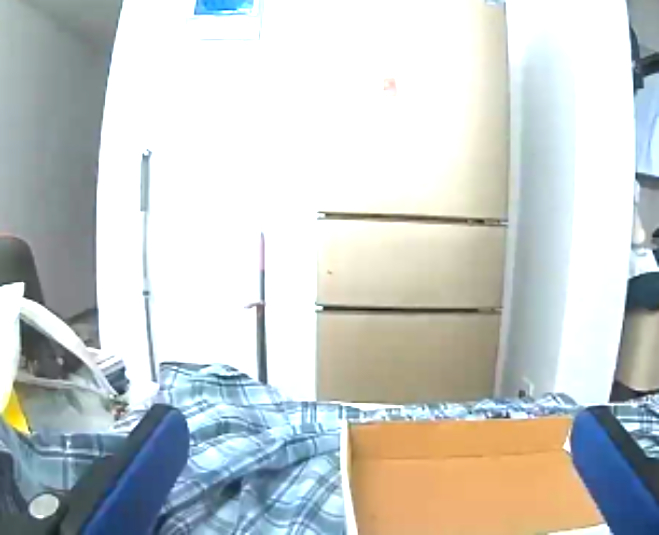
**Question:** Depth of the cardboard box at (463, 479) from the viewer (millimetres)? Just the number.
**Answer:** 363

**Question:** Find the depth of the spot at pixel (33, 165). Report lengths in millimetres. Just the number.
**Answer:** 2791

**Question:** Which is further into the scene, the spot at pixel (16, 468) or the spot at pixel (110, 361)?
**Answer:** spot at pixel (110, 361)

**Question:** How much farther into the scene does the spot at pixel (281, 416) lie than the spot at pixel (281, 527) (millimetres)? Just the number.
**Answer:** 194

